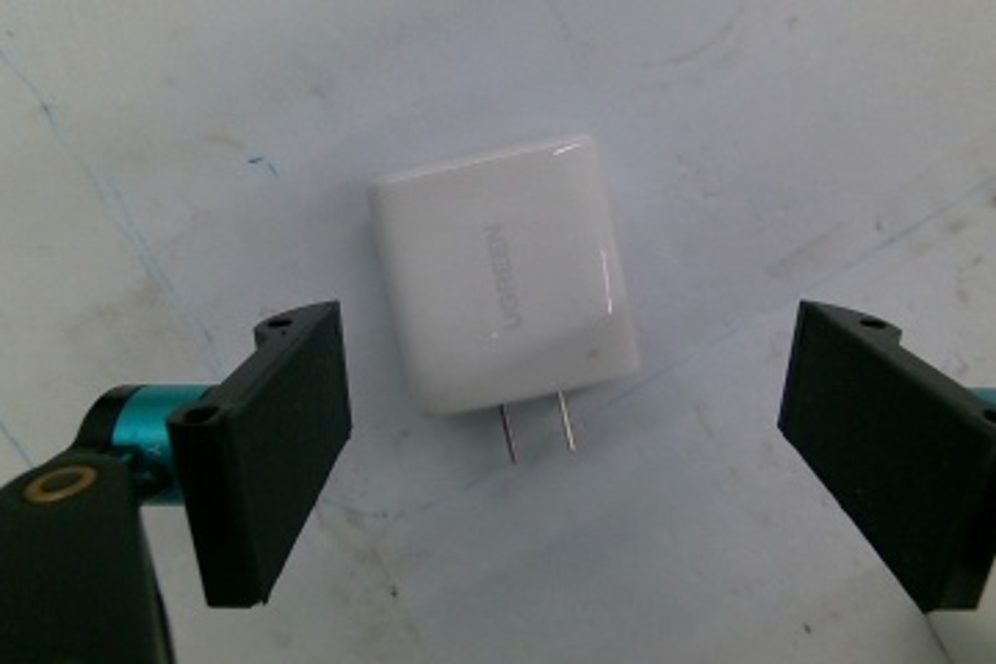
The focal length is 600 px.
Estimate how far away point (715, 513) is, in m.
0.148
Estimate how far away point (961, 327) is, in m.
0.145
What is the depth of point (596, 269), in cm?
11.5
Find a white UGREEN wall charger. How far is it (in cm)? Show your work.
Location: (496, 250)
Edge pixels: (478, 155), (529, 396)
Size in pixels = √((529 − 478)² + (396 − 155)²) = 246 px
True size ≈ 4.7 cm
Distance = focal length × true size / size in pixels = 600 × 4.7 / 246 = 11.5 cm
